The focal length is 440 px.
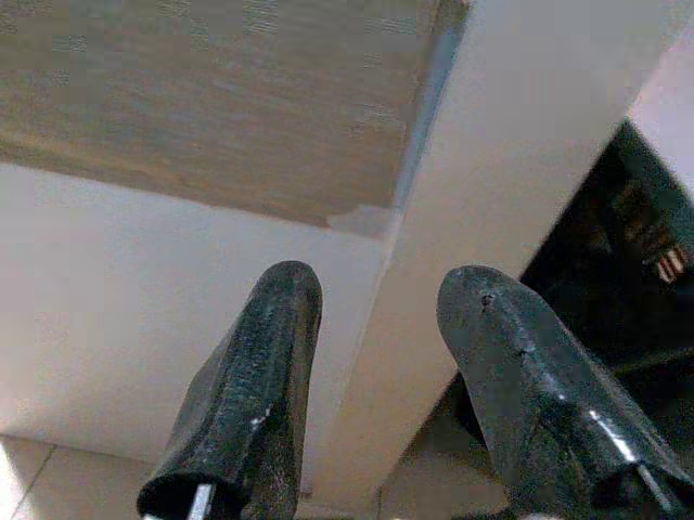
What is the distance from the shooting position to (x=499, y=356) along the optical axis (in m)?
0.073

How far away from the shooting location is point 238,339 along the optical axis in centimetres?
6.8

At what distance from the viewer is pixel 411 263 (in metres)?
0.317

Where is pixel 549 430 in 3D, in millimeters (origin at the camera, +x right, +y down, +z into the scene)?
(28, 24, 61)

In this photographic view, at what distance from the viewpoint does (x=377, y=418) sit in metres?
0.495

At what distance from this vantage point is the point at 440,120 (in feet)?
0.778

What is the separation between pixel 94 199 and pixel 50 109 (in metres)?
0.077

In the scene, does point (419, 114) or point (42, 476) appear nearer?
point (419, 114)

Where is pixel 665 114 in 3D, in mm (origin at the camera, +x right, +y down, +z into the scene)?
(174, -78, 239)

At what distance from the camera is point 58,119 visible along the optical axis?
27.1 cm

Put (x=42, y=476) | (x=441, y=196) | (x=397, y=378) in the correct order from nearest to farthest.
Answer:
(x=441, y=196) < (x=397, y=378) < (x=42, y=476)

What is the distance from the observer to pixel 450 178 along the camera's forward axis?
263 millimetres

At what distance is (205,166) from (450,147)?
0.152 metres

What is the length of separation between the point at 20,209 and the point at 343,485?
1.875 ft

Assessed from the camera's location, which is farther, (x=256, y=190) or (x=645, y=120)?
(x=256, y=190)

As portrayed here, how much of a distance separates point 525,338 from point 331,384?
16.46 inches

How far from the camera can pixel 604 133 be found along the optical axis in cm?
23.2

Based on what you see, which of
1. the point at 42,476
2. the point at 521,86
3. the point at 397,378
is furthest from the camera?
the point at 42,476

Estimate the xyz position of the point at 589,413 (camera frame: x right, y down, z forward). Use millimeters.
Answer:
(32, 20, 58)

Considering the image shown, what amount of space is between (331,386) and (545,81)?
0.357 m

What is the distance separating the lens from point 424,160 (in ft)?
0.840

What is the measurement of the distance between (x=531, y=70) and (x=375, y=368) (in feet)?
0.963

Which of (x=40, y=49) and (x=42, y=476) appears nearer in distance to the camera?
(x=40, y=49)
